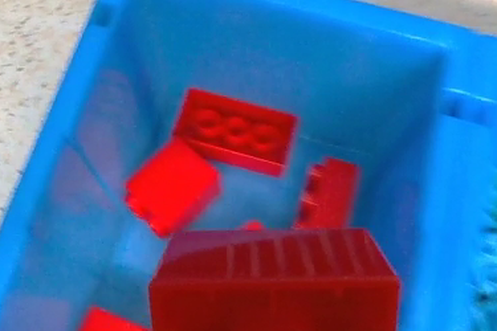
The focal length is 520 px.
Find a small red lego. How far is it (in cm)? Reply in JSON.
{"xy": [176, 184], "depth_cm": 26.3}
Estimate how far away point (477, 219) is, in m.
0.186
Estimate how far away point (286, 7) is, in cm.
21.2
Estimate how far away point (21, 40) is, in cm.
32.2
